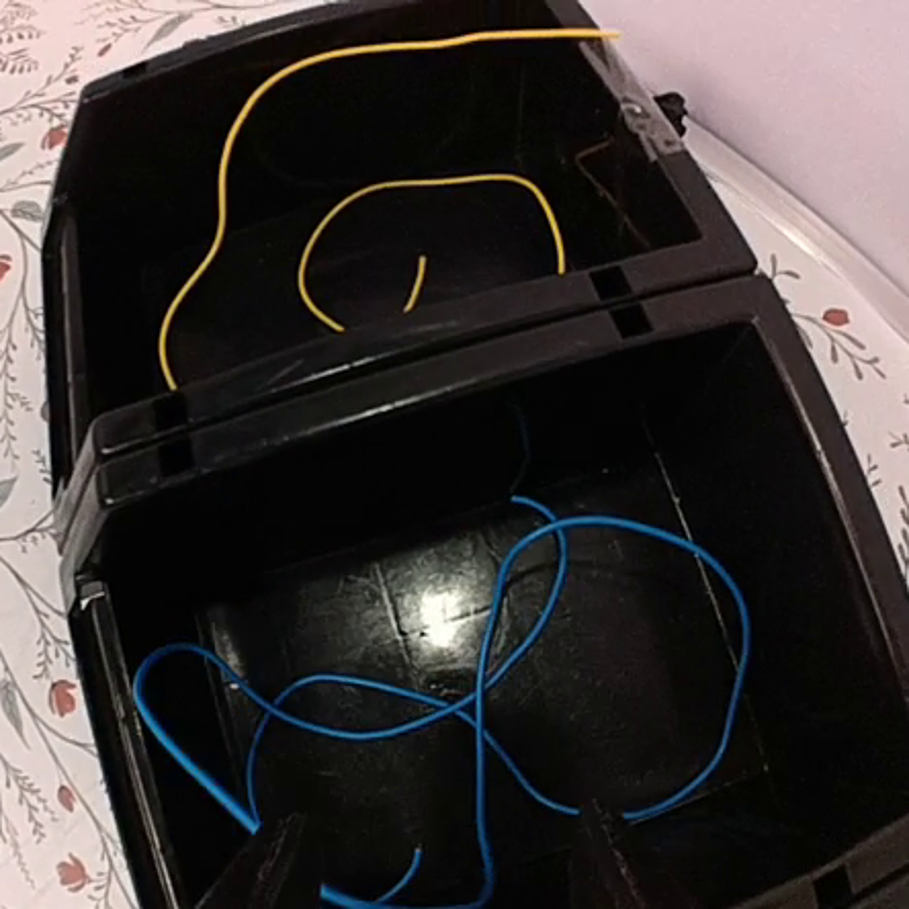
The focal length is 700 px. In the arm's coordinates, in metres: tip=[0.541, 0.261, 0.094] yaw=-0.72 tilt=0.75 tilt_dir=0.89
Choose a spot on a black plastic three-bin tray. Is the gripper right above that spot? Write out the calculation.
Black plastic three-bin tray: pixel (297, 512)
Going straight down, the gripper lands at: (452, 781)
Offset right in the image ≈ -0.032 m
Offset up in the image ≈ 0.064 m
Image right, in the arm's axes = (cos(yaw), sin(yaw)) = (cos(-0.72), sin(-0.72)) = (0.752, -0.659)
Image up, in the arm's axes = (-sin(yaw), cos(yaw)) = (0.659, 0.752)
Move = offset right × image right + offset up × image up = -0.032 × (0.752, -0.659) + 0.064 × (0.659, 0.752) = (0.018, 0.069) m
Goal = tip + move = (0.541, 0.261) + (0.018, 0.069) = (0.559, 0.330) m
Length of the move = √(0.018² + 0.069²) = 0.071 m
Lined up (within 0.02 m)? 0.071 ≥ 0.02, so no
